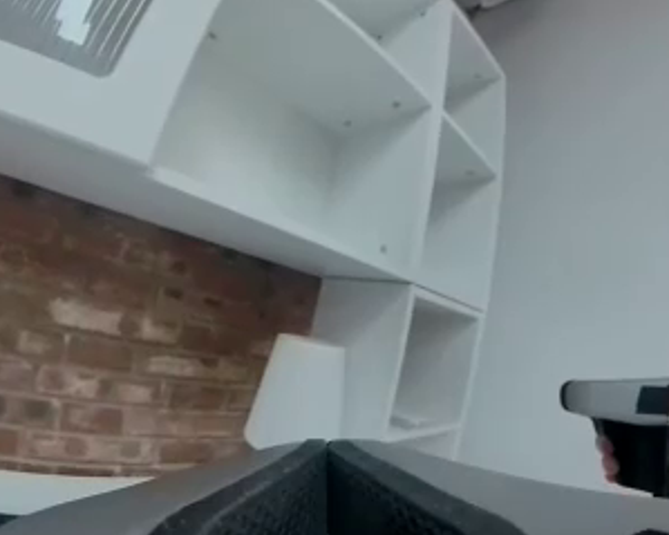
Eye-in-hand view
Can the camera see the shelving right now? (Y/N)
Y
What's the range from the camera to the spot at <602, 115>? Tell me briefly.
The camera is 34.7 in from the spot at <602, 115>.
